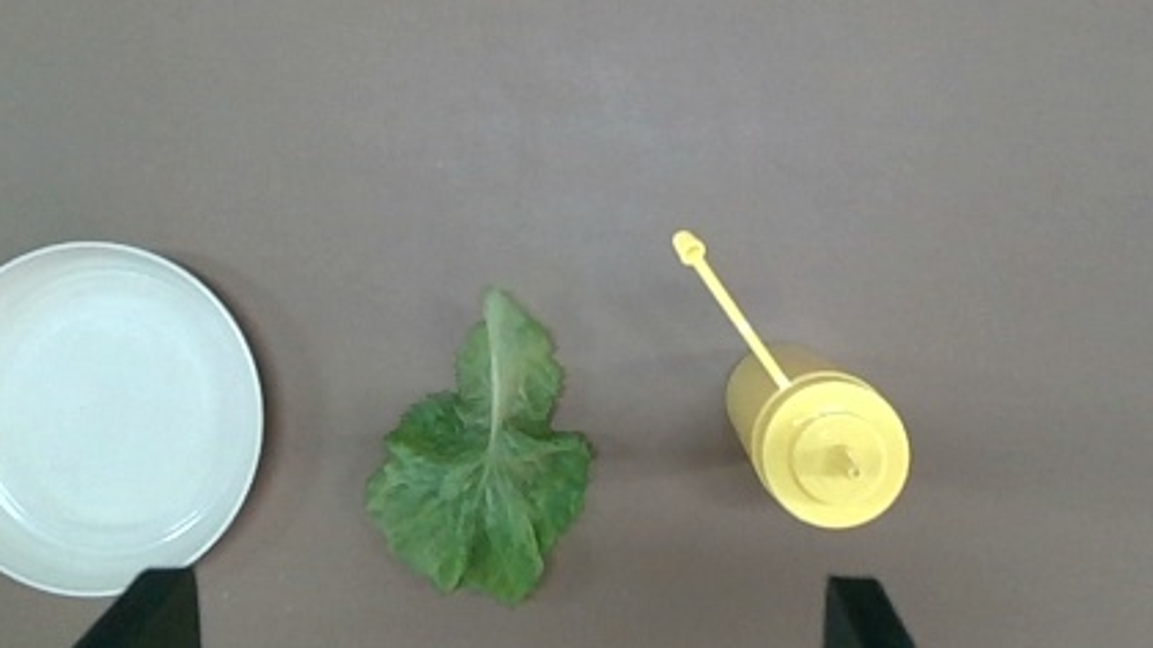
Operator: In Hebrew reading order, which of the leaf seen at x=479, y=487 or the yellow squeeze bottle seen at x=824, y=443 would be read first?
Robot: the yellow squeeze bottle
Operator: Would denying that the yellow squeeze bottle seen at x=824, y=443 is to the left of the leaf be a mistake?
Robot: no
